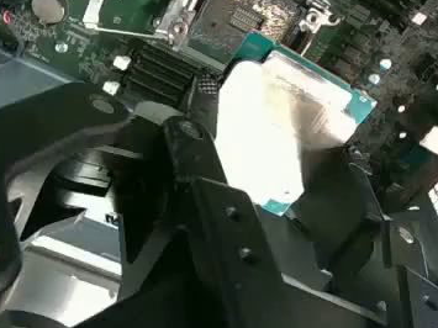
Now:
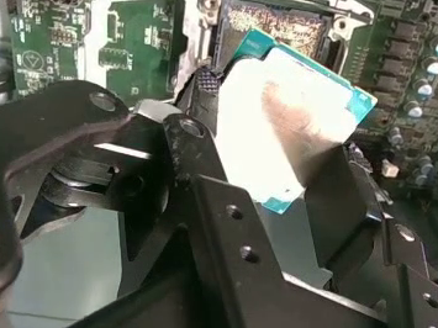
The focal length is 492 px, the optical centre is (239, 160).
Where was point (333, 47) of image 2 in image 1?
[299, 36]
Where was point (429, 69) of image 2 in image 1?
[370, 79]
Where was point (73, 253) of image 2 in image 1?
hidden
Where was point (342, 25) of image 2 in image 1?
[313, 19]
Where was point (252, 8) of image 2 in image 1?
out of view
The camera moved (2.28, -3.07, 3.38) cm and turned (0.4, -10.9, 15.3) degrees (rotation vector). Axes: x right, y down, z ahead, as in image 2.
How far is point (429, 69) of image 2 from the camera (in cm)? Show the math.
In image 1: (370, 79)
Lens distortion: small
Without the rotation = (370, 79) rotated by (-0.4, 10.9, -15.3) degrees = (447, 30)
Disparity in y = 30 - 69 = -39 px
Pixels from centre = 30 - 160 = -130 px
Depth = (focal length * move down - pixels from centre * move ahead) / disparity = (492 * (-3.07) - (-130) * 3.38) / (-39) = (-1510.44 - (-439.4)) / (-39) = -1071.04 / (-39) = 27.5 cm
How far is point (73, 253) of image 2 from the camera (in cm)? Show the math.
In image 1: hidden, so can't triangulate
Depth ~ 25.4 cm
